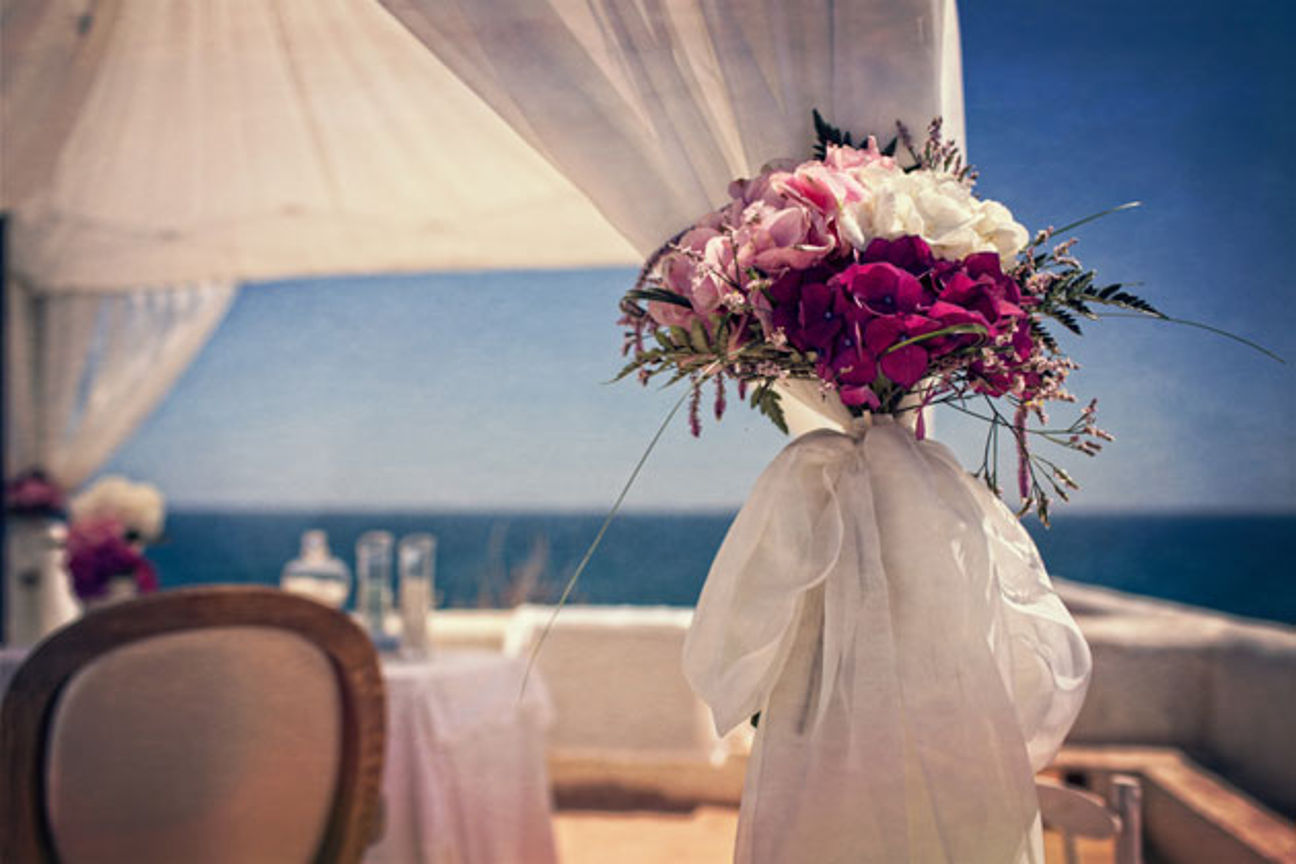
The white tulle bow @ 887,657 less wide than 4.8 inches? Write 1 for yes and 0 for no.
0
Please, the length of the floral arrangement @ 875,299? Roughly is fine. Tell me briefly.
Probably 16 inches.
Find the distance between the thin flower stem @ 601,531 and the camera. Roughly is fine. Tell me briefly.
Roughly 47 inches.
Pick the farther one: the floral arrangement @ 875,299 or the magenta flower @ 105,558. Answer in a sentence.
The magenta flower is more distant.
